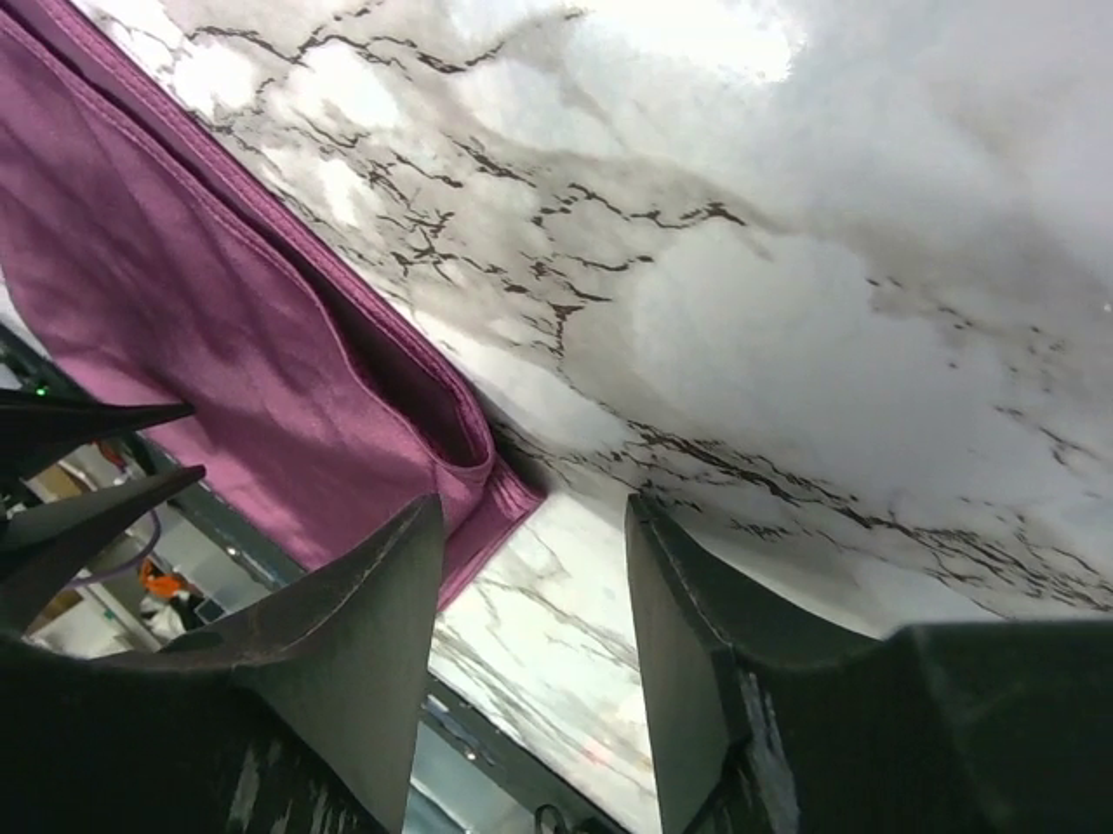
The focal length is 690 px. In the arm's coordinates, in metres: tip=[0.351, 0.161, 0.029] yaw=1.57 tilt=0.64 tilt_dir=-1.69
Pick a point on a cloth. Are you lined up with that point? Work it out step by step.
Cloth: pixel (167, 282)
Going straight down, the gripper lands at: (572, 468)
Error right in the image ≈ -0.160 m
Error up in the image ≈ -0.009 m (measured in the arm's xy plane; from this camera angle, the point appears above the landing spot)
Image right, in the arm's axes = (cos(yaw), sin(yaw)) = (cos(1.57), sin(1.57)) = (0.001, 1.000)
Image up, in the arm's axes = (-sin(yaw), cos(yaw)) = (-1.000, 0.001)
Move = error right × image right + error up × image up = -0.160 × (0.001, 1.000) + (-0.009) × (-1.000, 0.001) = (0.009, -0.160) m
Target = tip + move = (0.351, 0.161) + (0.009, -0.160) = (0.360, 0.001) m
Length of the move = √(0.009² + (-0.160)²) = 0.160 m
Lined up (within 0.02 m)? 0.160 ≥ 0.02, so no
